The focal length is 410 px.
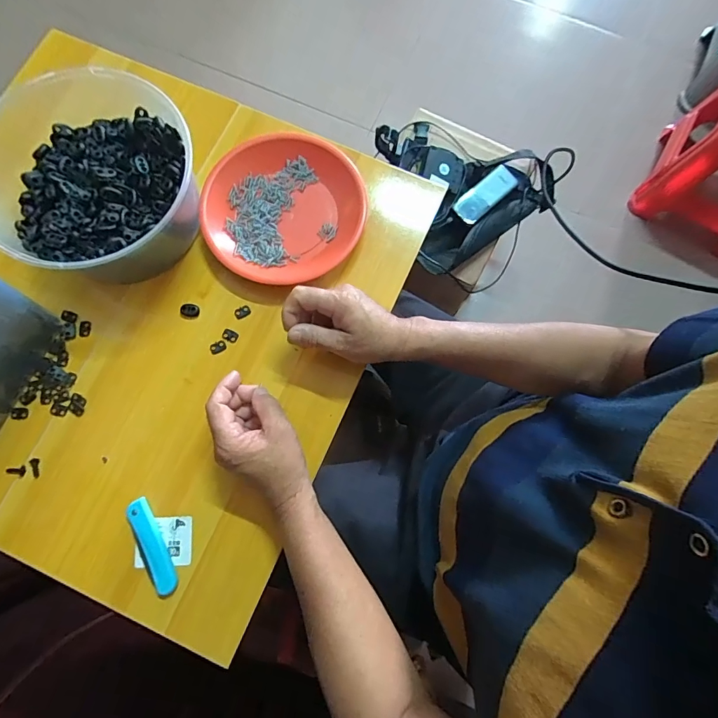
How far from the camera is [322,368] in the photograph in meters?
0.48

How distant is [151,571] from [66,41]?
69.1 centimetres

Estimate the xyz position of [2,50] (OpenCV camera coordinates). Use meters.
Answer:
(-1.107, -0.959, 1.275)

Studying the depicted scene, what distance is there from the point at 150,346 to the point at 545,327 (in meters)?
0.44

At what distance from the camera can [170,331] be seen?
48.1 cm

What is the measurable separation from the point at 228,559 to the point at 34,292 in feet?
1.31

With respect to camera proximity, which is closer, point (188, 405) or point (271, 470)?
point (271, 470)

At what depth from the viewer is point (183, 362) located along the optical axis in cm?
47.4

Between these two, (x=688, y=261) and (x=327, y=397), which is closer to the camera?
(x=327, y=397)

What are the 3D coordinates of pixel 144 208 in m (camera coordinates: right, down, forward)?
(-0.229, -0.161, 0.438)

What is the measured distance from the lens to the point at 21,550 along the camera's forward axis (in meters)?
0.43

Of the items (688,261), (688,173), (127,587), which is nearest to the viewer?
(127,587)

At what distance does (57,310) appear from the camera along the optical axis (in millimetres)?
489

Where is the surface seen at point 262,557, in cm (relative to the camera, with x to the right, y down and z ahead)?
(-10.1, 20.7, 43.0)

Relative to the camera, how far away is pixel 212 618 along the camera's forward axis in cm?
41.6

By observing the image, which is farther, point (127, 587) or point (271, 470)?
point (127, 587)

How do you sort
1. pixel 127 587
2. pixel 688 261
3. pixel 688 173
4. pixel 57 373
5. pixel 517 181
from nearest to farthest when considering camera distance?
pixel 127 587 → pixel 57 373 → pixel 517 181 → pixel 688 173 → pixel 688 261

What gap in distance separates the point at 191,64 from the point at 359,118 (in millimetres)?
698

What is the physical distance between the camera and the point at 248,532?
0.44m

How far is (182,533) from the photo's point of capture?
1.441 ft

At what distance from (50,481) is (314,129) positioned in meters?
1.10

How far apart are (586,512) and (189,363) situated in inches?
16.18

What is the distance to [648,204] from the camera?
3.542 ft
